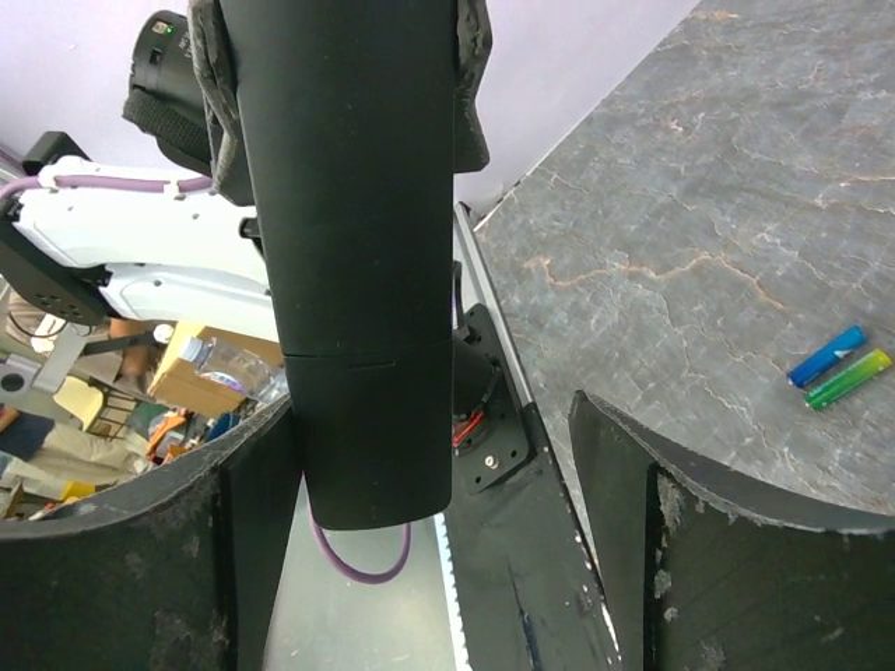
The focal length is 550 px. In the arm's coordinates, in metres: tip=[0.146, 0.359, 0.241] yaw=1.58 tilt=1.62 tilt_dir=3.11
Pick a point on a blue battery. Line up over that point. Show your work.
Blue battery: pixel (853, 336)
Spot straight below the gripper: (768, 593)
Gap right in the image ~ 0.093 m
Gap up in the image ~ 0.105 m
Image right, in the arm's axes = (cos(yaw), sin(yaw)) = (cos(1.58), sin(1.58)) = (-0.009, 1.000)
Image up, in the arm's axes = (-sin(yaw), cos(yaw)) = (-1.000, -0.009)
Move = gap right * image right + gap up * image up = 0.093 * (-0.009, 1.000) + 0.105 * (-1.000, -0.009) = (-0.106, 0.092) m
Goal = tip + move = (0.146, 0.359) + (-0.106, 0.092) = (0.040, 0.451) m
Distance to move = sqrt((-0.106)**2 + 0.092**2) = 0.140 m
Lined up to begin with (within 0.02 m)? 0.140 >= 0.02, so no
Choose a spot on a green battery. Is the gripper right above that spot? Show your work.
Green battery: pixel (871, 364)
Spot straight below the gripper: (768, 593)
Gap right in the image ~ 0.093 m
Gap up in the image ~ 0.087 m
Image right, in the arm's axes = (cos(yaw), sin(yaw)) = (cos(1.58), sin(1.58)) = (-0.009, 1.000)
Image up, in the arm's axes = (-sin(yaw), cos(yaw)) = (-1.000, -0.009)
Move = gap right * image right + gap up * image up = 0.093 * (-0.009, 1.000) + 0.087 * (-1.000, -0.009) = (-0.088, 0.092) m
Goal = tip + move = (0.146, 0.359) + (-0.088, 0.092) = (0.058, 0.451) m
Distance to move = sqrt((-0.088)**2 + 0.092**2) = 0.127 m
Lined up (within 0.02 m)? 0.127 >= 0.02, so no
